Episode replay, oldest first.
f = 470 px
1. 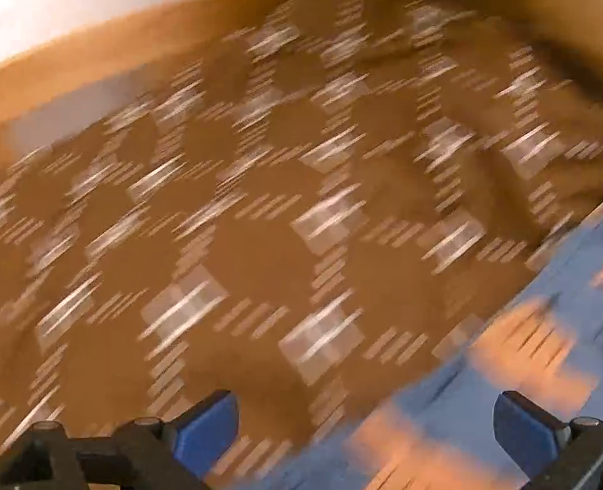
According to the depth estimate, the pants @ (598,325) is 20.5cm from the camera.
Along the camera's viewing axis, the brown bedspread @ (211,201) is 29.0cm out.
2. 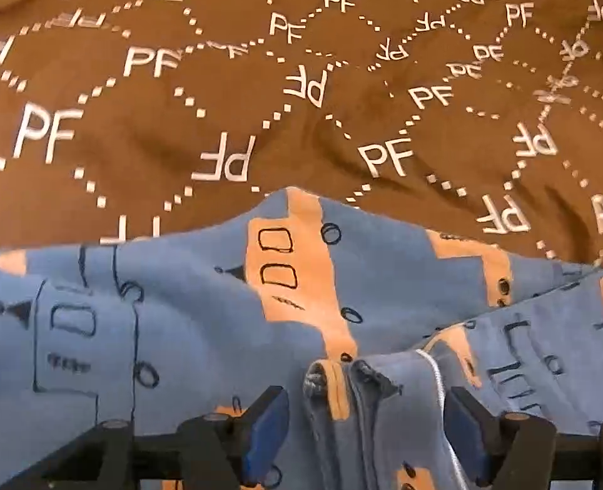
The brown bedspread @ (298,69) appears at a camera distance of 27.5cm.
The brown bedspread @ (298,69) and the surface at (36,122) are 15.7cm apart.
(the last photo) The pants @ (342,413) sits 15.8cm from the camera.
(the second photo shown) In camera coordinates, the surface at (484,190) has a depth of 25.4cm.
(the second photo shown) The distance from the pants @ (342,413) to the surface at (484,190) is 16.2cm.
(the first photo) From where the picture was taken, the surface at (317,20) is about 39.3cm away.
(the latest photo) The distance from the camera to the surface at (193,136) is 23.5cm.
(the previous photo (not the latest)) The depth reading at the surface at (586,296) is 22.1cm.
